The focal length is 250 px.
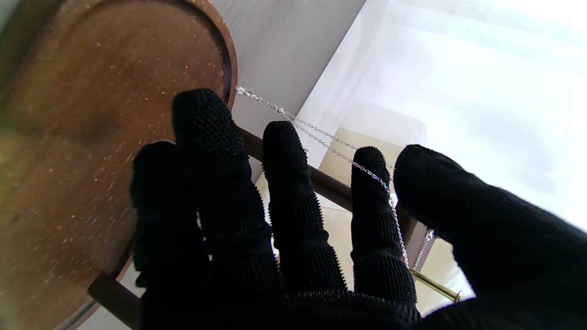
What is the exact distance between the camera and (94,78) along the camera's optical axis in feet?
0.33

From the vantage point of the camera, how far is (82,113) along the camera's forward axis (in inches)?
4.06

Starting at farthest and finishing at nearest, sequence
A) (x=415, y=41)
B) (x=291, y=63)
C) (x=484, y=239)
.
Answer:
1. (x=415, y=41)
2. (x=291, y=63)
3. (x=484, y=239)

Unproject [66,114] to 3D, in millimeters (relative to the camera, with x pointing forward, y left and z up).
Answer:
(98, 93, 19)

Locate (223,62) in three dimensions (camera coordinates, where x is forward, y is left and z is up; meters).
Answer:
(0.168, 0.051, 0.067)

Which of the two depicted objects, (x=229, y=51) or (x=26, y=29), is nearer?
(x=26, y=29)

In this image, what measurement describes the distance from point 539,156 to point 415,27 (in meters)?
0.26

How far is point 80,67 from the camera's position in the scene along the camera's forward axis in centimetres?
9.4

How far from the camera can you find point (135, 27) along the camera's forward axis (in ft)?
0.34

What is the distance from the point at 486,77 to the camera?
1.187 ft

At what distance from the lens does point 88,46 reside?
9.3cm

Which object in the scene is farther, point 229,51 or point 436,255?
point 436,255

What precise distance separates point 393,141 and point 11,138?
35.9 cm

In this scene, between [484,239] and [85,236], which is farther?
[85,236]

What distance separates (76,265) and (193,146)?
14.0 centimetres

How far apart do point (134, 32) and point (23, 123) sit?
0.174 feet

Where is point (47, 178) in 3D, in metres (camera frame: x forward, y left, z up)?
(0.104, 0.106, -0.007)

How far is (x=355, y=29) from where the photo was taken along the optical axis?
42.5 cm

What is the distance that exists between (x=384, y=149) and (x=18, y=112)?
13.65 inches

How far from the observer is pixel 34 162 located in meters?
0.10

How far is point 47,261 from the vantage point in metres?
0.12

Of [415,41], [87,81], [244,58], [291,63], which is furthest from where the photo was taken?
[415,41]

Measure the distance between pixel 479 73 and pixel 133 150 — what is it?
0.44 meters
